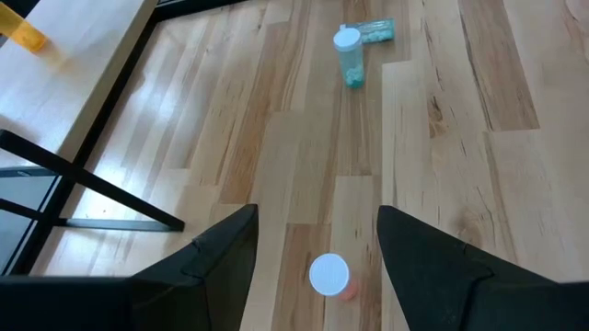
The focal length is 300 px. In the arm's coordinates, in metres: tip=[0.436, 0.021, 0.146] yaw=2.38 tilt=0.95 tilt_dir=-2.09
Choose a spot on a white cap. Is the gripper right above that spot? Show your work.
White cap: at (329, 275)
Where the gripper would land: (372, 291)
Error right in the image: about -0.020 m
Error up in the image: about 0.001 m
Image right, in the arm's axes = (cos(yaw), sin(yaw)) = (cos(2.38), sin(2.38)) = (-0.724, 0.690)
Image up, in the arm's axes = (-sin(yaw), cos(yaw)) = (-0.690, -0.724)
Move = error right * image right + error up * image up = -0.020 * (-0.724, 0.690) + 0.001 * (-0.690, -0.724) = (0.014, -0.015) m
New position = tip + move = (0.436, 0.021) + (0.014, -0.015) = (0.450, 0.006) m
Distance to move = sqrt(0.014^2 + (-0.015)^2) = 0.021 m
Lined up (within 0.02 m)? 0.021 >= 0.02, so no
